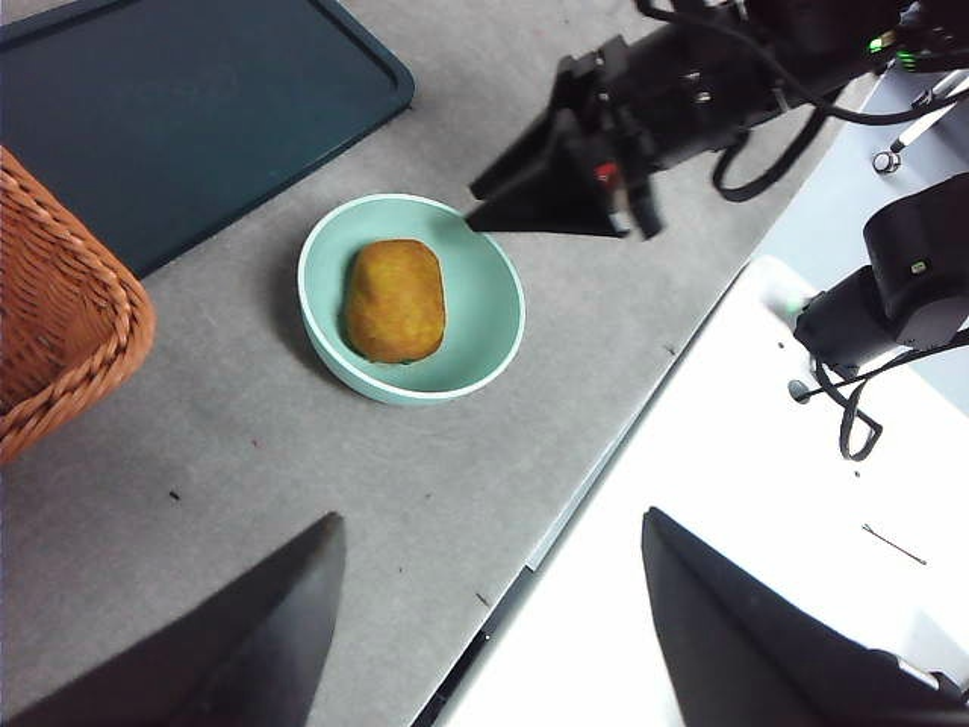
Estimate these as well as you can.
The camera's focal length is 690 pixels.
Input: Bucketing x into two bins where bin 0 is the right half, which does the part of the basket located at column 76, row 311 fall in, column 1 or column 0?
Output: Column 1.
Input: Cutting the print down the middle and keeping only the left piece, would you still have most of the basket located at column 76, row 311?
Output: Yes.
